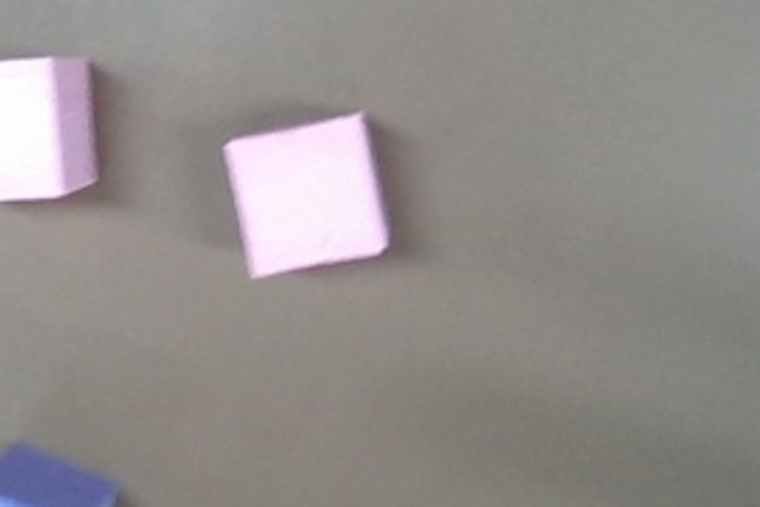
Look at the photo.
Q: Looking at the picture, what's the actual width of the pink block at pixel (309, 205)?
A: 0.064 meters.
Q: What's the range from the camera to the pink block at pixel (309, 205)?
A: 0.478 meters.
